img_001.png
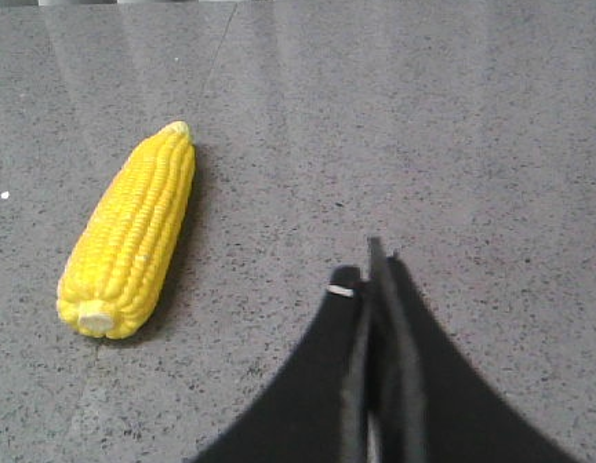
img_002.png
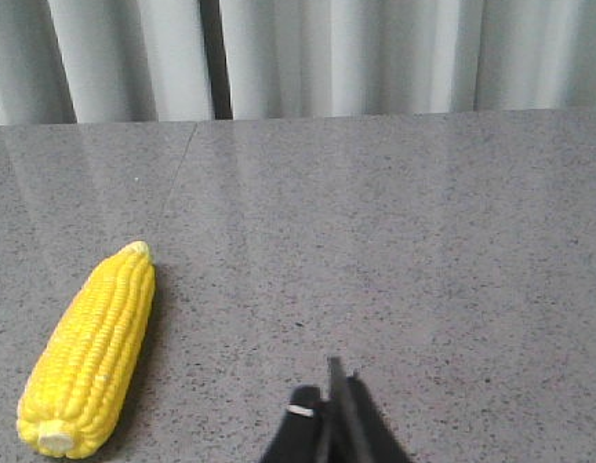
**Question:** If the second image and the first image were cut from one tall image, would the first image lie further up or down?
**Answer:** down

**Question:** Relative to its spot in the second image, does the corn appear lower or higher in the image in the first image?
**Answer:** higher

